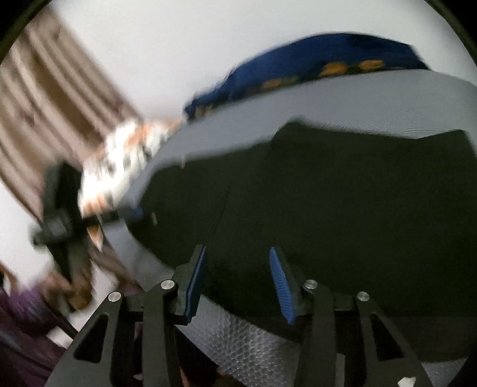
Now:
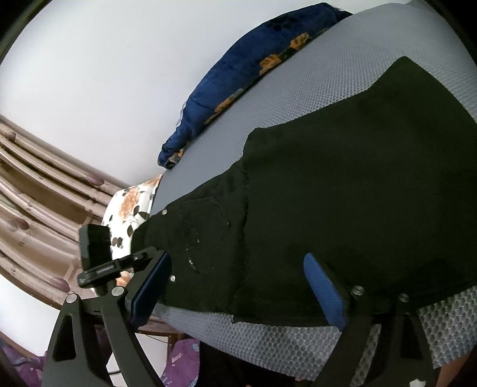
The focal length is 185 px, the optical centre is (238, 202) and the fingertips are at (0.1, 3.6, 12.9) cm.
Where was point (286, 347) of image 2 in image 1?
[236, 343]
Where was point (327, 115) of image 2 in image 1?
[369, 142]
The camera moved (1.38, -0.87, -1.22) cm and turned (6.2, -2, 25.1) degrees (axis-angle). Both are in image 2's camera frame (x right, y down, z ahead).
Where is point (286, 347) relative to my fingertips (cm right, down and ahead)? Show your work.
Match in image 1: (236, 343)
Lens distortion: large, but it has little effect on this depth
Corrected for the turn = (236, 343) rotated by (-6.2, 2, -25.1) degrees = (313, 362)
Parallax in x = 313 - 286 = 27 px
Pixels from centre = 313 - 238 = 75 px
Depth = (focal length × move right - pixels from centre × move ahead) / parallax = (185 × 1.38 - 75 × (-1.22)) / 27 = (255.3 - (-91.5)) / 27 = 346.8 / 27 = 12.8 cm
Right of the camera ≈ 4.5 cm
Down from the camera ≈ 13.5 cm
From the fingertips = (right, down, depth) - fingertips = (4.5, 13.5, 12.8) - (0.1, 3.6, 12.9) = (4.4, 9.9, -0.1) cm
Between the fingers? no
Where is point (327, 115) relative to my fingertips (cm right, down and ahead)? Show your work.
Match in image 1: (369, 142)
Lens distortion: too large to triangulate
Depth ≈ 17.5 cm
Right of the camera ≈ 10.1 cm
Down from the camera ≈ -9.8 cm
From the fingertips = (right, down, depth) - fingertips = (10.1, -9.8, 17.5) - (0.1, 3.6, 12.9) = (10.0, -13.4, 4.6) cm
Between the fingers? no
